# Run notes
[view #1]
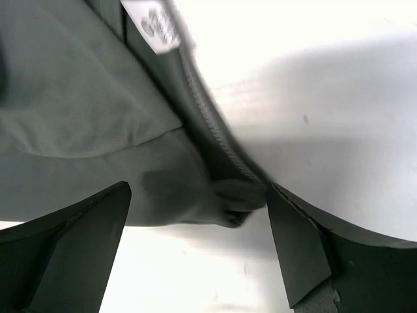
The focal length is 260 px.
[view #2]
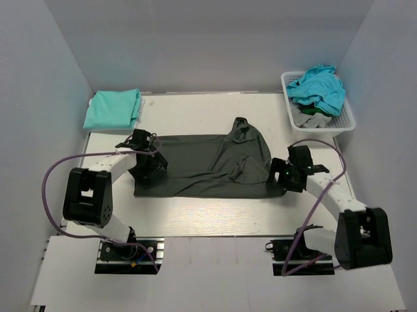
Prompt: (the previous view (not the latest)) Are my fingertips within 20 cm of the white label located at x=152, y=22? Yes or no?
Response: Yes

